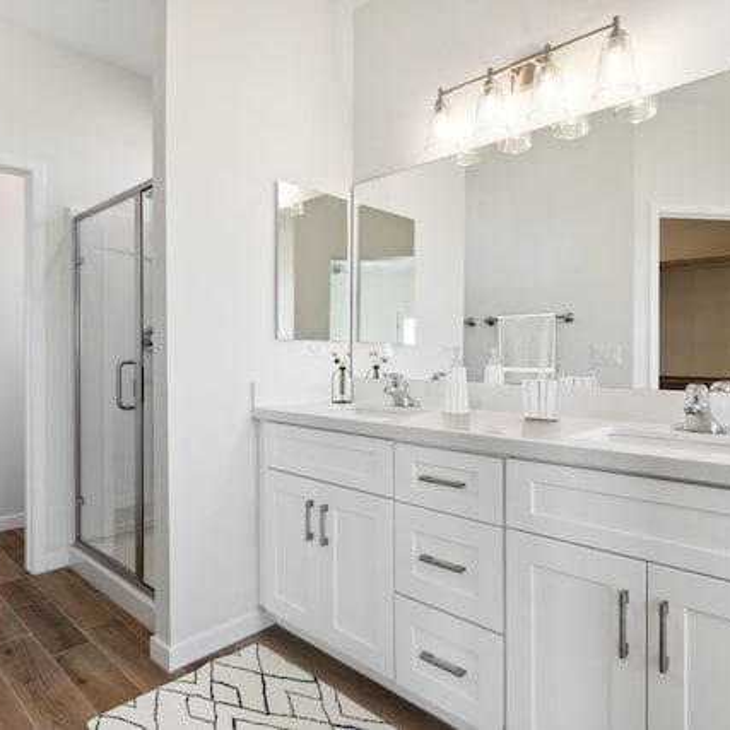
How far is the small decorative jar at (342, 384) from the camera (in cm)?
249.2
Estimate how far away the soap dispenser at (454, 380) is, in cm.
201.8
